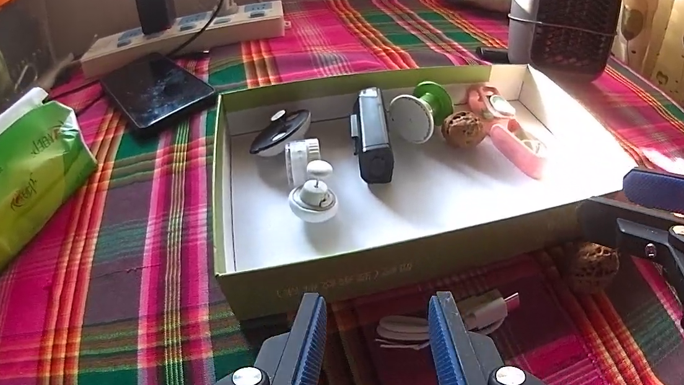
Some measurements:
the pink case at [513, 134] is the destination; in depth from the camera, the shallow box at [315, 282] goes farther
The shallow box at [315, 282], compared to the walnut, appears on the left side in the image.
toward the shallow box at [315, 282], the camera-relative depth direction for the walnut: closer
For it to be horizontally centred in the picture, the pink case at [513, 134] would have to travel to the left.
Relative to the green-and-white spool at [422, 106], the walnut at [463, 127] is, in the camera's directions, 1.0 inches right, 0.5 inches down and 0.1 inches forward.
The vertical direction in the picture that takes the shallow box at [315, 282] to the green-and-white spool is up.
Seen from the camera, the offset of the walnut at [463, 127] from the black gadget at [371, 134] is 2.2 inches right, 0.4 inches up and 0.8 inches forward.
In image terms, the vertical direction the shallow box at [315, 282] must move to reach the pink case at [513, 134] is up.
